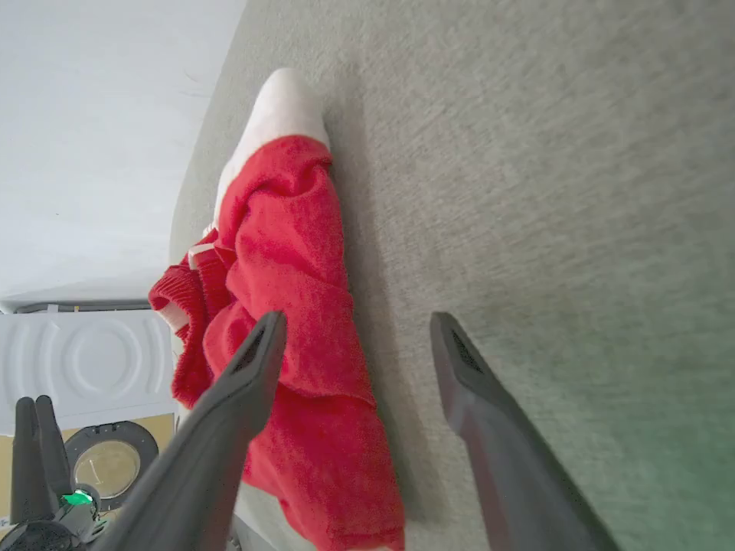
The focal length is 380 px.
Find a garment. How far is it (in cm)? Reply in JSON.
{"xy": [285, 267], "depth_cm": 13.6}
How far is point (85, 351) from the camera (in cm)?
145.0
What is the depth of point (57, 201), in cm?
81.6
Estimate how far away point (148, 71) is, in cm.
53.7
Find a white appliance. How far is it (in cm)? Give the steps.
Pixel: (75, 368)
Edges: (78, 312), (80, 427)
Size in the image = √((80 − 78)² + (427 − 312)²) = 115 px
Actual size ≈ 43.9 cm
Depth = focal length × actual size ÷ size in the image = 380 × 43.9 ÷ 115 = 145.1 cm
